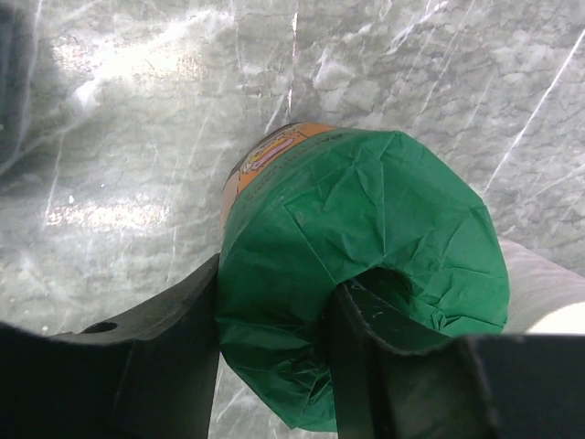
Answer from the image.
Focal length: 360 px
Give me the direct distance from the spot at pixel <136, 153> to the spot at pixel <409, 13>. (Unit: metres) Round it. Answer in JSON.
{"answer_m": 0.18}

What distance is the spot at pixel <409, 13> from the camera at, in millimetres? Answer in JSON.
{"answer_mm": 208}

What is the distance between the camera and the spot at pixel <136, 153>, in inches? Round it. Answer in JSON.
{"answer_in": 8}

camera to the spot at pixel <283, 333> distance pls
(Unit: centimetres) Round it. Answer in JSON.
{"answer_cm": 12}

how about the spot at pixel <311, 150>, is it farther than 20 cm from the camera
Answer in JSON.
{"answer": false}

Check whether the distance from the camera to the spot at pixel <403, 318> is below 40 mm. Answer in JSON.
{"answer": false}

